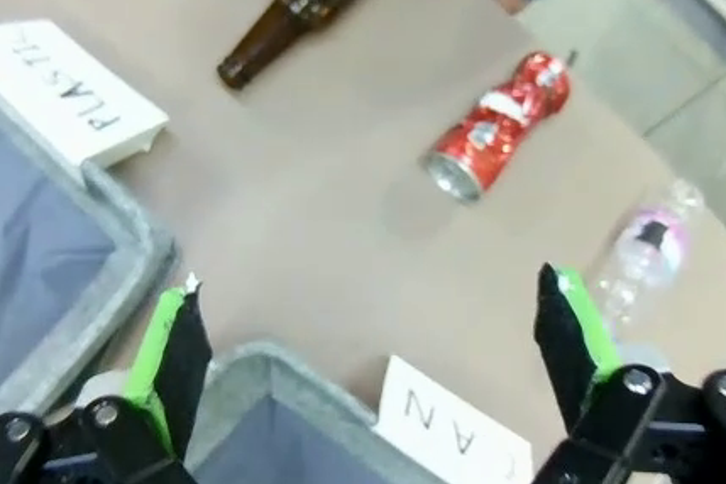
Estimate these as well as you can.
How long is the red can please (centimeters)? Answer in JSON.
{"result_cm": 13.9}
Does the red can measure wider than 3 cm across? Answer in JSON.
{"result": true}
